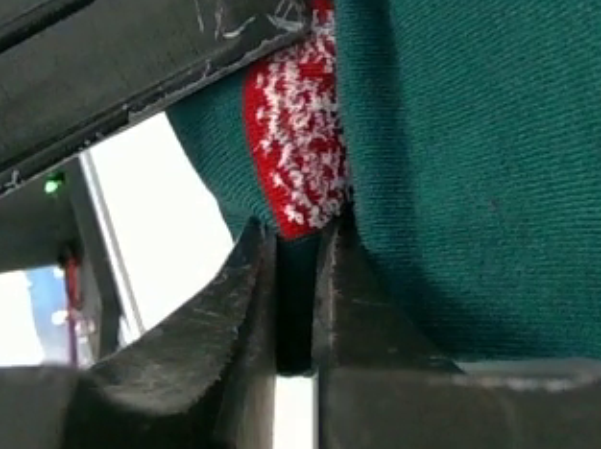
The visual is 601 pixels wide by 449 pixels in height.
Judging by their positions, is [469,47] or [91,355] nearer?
[469,47]

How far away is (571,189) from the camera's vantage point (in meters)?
0.094

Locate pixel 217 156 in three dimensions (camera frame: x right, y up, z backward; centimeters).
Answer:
(-1.5, 1.3, -14.3)

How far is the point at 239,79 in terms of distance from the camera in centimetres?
13.7

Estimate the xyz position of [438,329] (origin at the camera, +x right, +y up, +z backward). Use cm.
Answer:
(2.2, -1.6, -12.1)

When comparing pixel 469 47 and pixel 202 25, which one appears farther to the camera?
pixel 202 25

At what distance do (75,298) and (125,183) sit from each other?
0.148 meters

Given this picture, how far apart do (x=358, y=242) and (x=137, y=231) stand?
24.0 centimetres

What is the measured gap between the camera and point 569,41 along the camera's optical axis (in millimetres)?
89

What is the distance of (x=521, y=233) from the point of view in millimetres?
104

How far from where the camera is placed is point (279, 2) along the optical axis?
0.128 m

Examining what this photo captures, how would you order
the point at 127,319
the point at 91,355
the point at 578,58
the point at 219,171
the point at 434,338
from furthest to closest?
the point at 91,355 → the point at 127,319 → the point at 219,171 → the point at 434,338 → the point at 578,58

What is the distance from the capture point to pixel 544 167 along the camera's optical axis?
0.098 m

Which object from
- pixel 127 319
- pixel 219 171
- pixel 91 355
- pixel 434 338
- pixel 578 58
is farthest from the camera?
pixel 91 355

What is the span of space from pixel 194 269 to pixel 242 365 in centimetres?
19.8

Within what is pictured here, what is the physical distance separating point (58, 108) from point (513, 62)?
81 millimetres

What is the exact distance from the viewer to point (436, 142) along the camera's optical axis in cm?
11.6

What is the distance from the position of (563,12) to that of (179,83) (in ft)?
0.227

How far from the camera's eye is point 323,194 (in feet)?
0.438

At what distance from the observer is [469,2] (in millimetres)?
104

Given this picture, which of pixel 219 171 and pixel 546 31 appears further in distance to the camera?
pixel 219 171

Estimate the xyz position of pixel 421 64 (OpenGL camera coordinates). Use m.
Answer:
(0.019, 0.025, -0.116)

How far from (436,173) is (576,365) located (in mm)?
35
